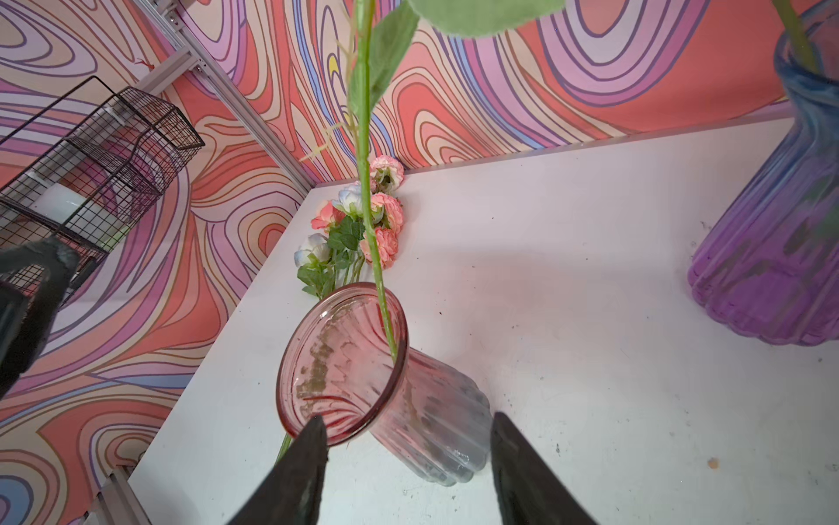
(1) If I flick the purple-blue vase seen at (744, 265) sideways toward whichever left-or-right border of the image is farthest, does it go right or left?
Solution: Left.
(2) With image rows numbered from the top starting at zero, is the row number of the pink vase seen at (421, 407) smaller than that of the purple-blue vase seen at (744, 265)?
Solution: No.
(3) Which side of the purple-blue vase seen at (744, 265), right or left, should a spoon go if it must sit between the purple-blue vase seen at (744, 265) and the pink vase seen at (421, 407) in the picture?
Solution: Left.
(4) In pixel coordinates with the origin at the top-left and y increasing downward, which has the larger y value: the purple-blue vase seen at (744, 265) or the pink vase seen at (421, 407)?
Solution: The pink vase.
